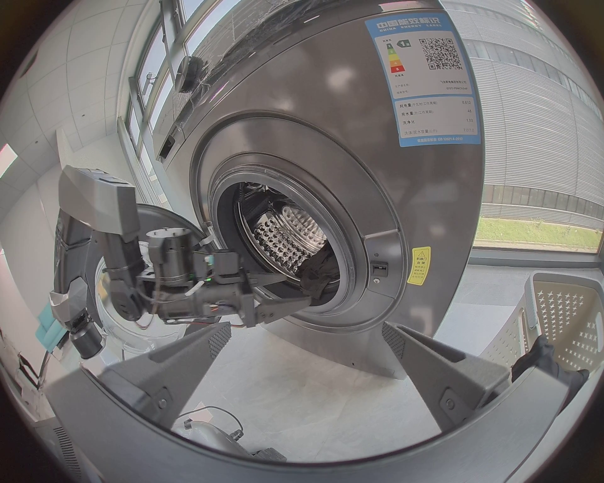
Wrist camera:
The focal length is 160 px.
Prompt: I need to know: is point [395, 126] nearer the camera than point [370, 149] is? Write 1 for yes and 0 for no.
Response: 1

Prompt: Guess how far point [324, 200] is from the lens. Use a full sentence.
Response: The range from the camera to point [324, 200] is 18.2 cm.

Prompt: What is the distance between point [444, 182] and point [370, 149], measured point to point? Use a full sentence.
Response: Measured in 3D, the distance from point [444, 182] to point [370, 149] is 6.8 cm.

Prompt: farther from camera: point [444, 182] than point [211, 208]? Write 1 for yes and 0 for no.
Response: 0

Prompt: How far apart are point [260, 104] and point [211, 208] in real space, point to point? Use a full sentence.
Response: Taking depth into account, point [260, 104] and point [211, 208] are 24.5 cm apart.

